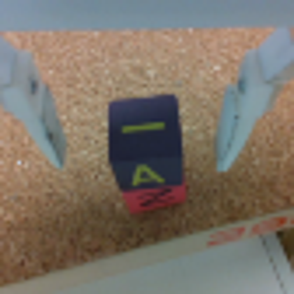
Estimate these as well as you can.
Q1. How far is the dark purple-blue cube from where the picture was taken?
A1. 7 inches

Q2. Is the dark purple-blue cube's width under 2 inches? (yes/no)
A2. yes

